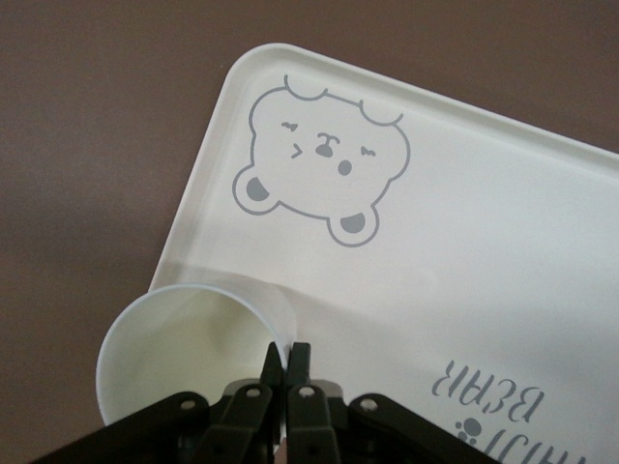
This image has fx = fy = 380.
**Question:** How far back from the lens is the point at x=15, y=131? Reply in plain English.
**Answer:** Its depth is about 23.9 cm.

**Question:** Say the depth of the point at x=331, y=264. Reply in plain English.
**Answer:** That's 23.0 cm.

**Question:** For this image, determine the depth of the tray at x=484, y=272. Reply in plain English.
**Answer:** Around 22.9 cm.

